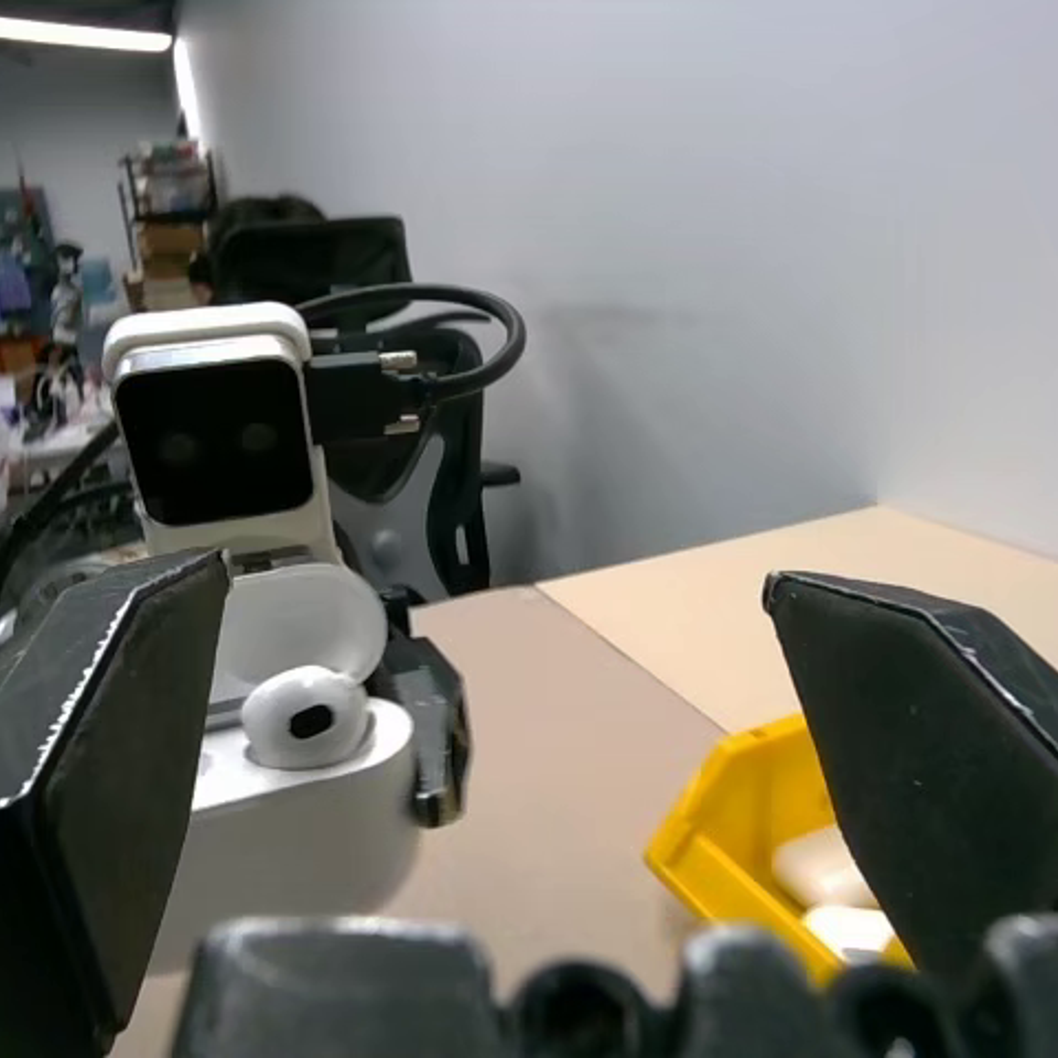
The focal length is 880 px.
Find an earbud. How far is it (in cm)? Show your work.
Pixel: (305, 717)
Edge pixels: (241, 717), (366, 717)
Span in the image = 366 - 241 = 125 px
True span ≈ 2.5 cm
Distance from the camera = focal length * true span / span in the image = 880 * 2.5 / 125 = 17.6 cm
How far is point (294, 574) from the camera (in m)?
0.205
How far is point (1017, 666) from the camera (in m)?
0.068
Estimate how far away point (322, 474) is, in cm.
20.5
